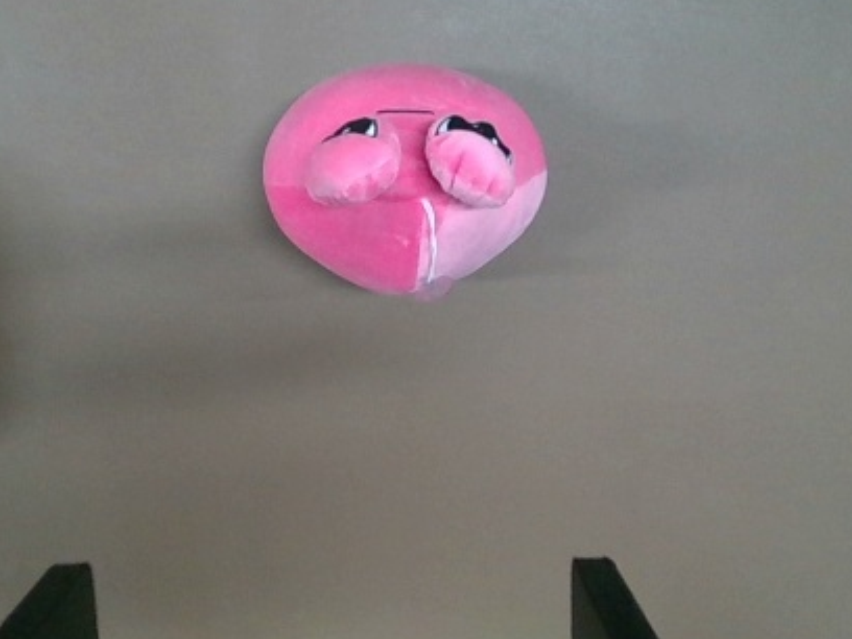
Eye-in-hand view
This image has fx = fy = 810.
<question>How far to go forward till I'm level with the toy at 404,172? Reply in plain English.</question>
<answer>Approx. 31.0 cm.</answer>
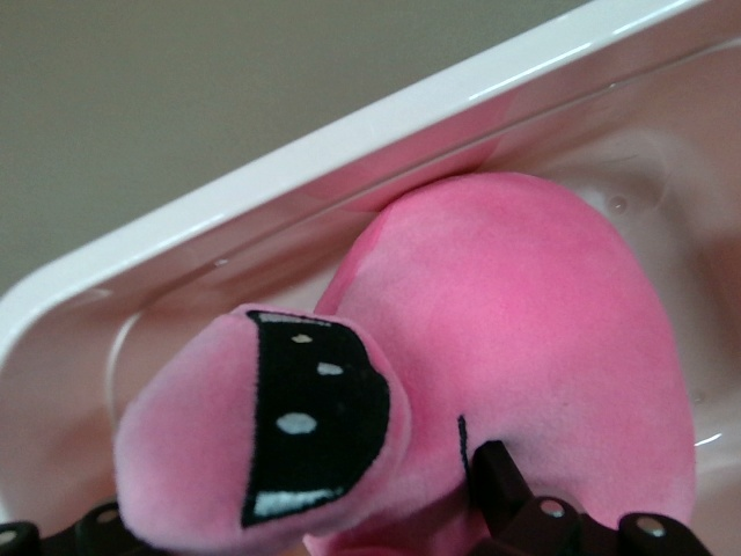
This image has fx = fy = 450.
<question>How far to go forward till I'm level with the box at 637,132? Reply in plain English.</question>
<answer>Approx. 8.5 cm.</answer>
